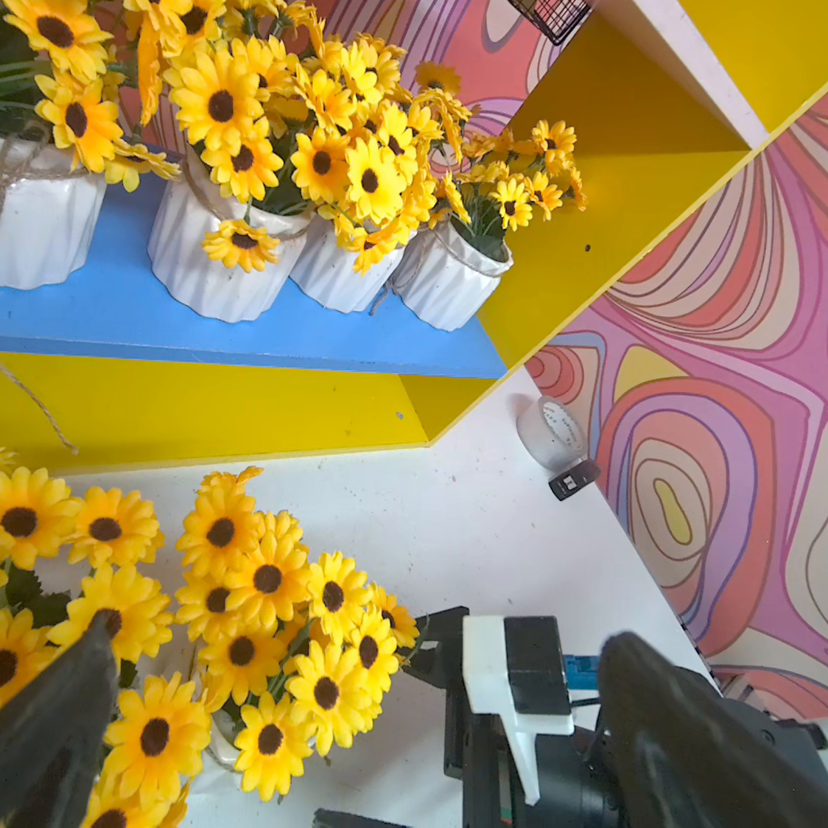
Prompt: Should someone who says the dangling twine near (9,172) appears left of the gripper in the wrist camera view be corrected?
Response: No

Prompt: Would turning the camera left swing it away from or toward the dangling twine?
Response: Toward

